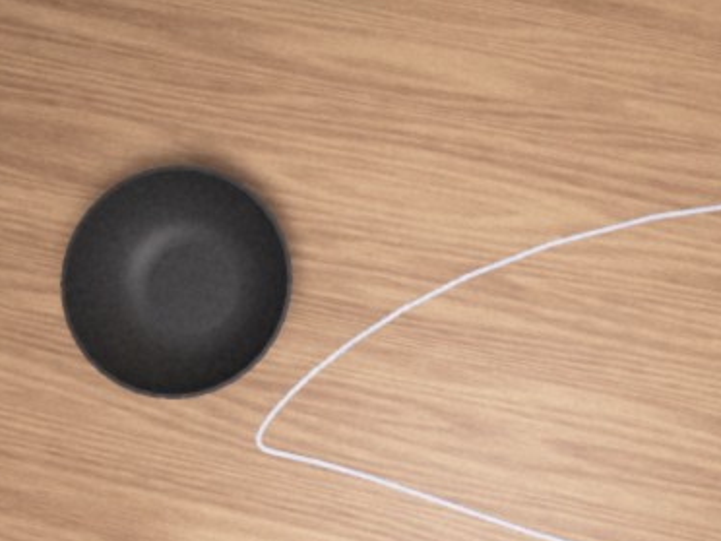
Q: Compute the depth of the bowl at x=177, y=282 in camera coordinates. Give it in centimeters. Return JSON.
A: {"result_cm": 78.8}
Q: Compute the depth of the spot at x=167, y=348 in camera coordinates. Give it in centimeters. Return JSON.
A: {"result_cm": 78.1}
Q: Compute the depth of the spot at x=282, y=295 in camera coordinates. Give it in centimeters. Return JSON.
A: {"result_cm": 75.0}
Q: Compute the depth of the spot at x=72, y=241 in camera coordinates. Give it in centimeters. Return JSON.
A: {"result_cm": 76.0}
Q: Compute the depth of the spot at x=183, y=113 in camera coordinates. Give it in centimeters. Return JSON.
A: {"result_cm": 80.7}
Q: Compute the depth of the spot at x=357, y=119 in camera coordinates. Give it in centimeters. Return JSON.
A: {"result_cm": 79.0}
